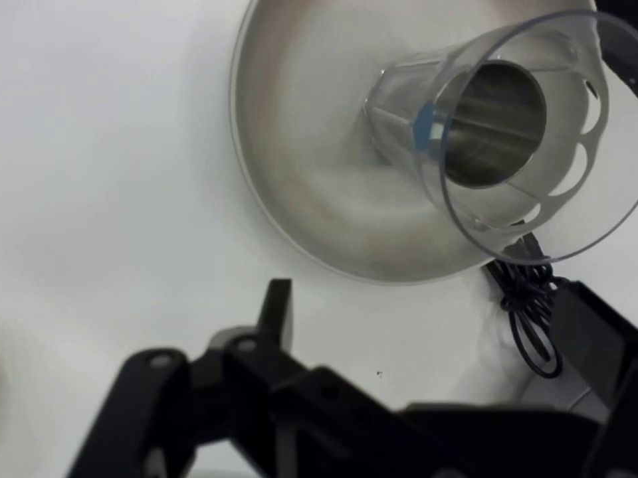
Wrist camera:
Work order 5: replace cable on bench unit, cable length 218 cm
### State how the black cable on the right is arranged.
It is gathered up into a looped bundle.

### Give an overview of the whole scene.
A clear, wide-rimmed container with a metal cylinder inside it is over a round, pale plate or dish on a white surface. A bundled black cable lies to the right. Black gripper parts fill much of the lower edge of the view.

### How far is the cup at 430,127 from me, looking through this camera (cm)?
18

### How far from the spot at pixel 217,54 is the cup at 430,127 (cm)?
16

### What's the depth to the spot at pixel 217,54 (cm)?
29

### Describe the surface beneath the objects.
It is a smooth, plain white surface.

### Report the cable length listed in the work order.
218 cm

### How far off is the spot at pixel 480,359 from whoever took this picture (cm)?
41

